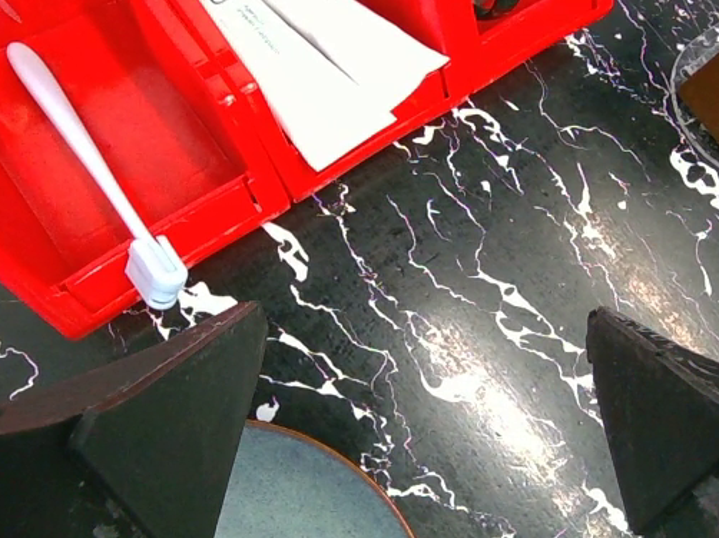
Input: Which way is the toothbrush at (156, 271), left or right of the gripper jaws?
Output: Left
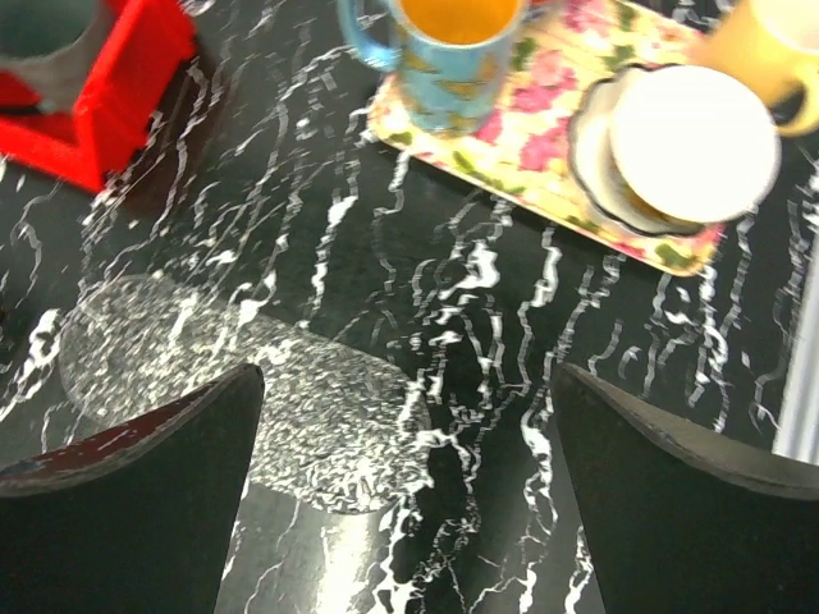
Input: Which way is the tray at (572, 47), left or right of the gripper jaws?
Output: Right
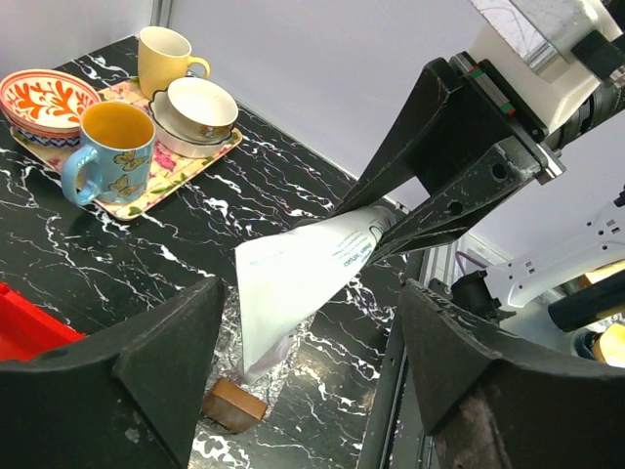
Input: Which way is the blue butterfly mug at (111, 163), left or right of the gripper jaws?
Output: Left
